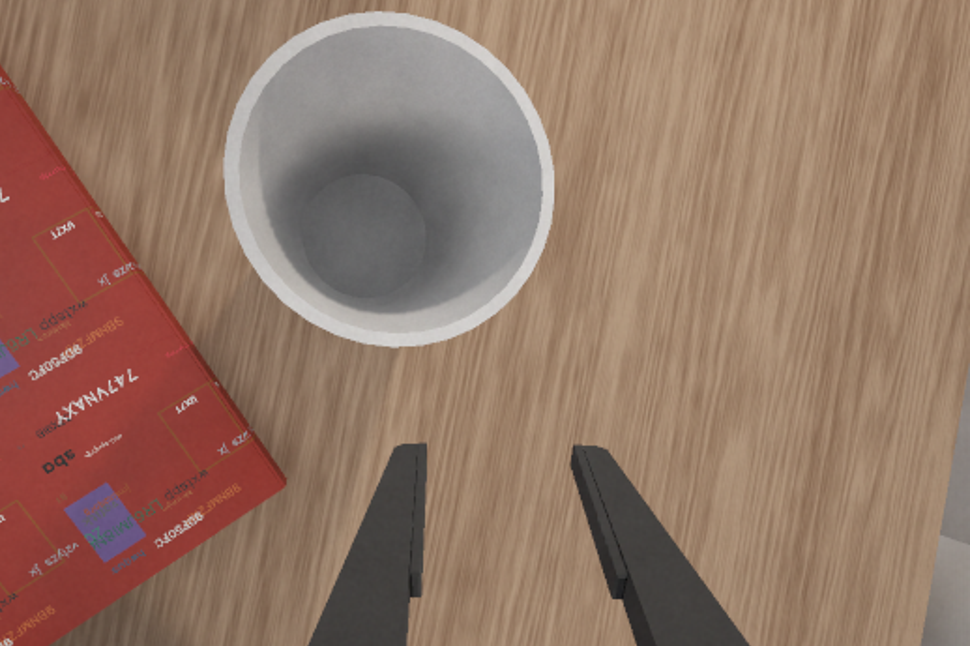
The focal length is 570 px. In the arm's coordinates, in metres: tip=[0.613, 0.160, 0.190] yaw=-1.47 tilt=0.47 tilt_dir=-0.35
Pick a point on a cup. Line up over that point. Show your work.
Cup: pixel (388, 178)
Spot straight below the gripper: (395, 378)
Offset right in the image ≈ -0.004 m
Offset up in the image ≈ 0.074 m
Image right, in the arm's axes = (cos(yaw), sin(yaw)) = (cos(-1.47), sin(-1.47)) = (0.101, -0.995)
Image up, in the arm's axes = (-sin(yaw), cos(yaw)) = (0.995, 0.101)
Move = offset right × image right + offset up × image up = -0.004 × (0.101, -0.995) + 0.074 × (0.995, 0.101) = (0.073, 0.011) m
Target = tip + move = (0.613, 0.160) + (0.073, 0.011) = (0.686, 0.171) m
Distance to move = √(0.073² + 0.011²) = 0.074 m
Lined up already (within 0.02 m)? 0.074 ≥ 0.02, so no
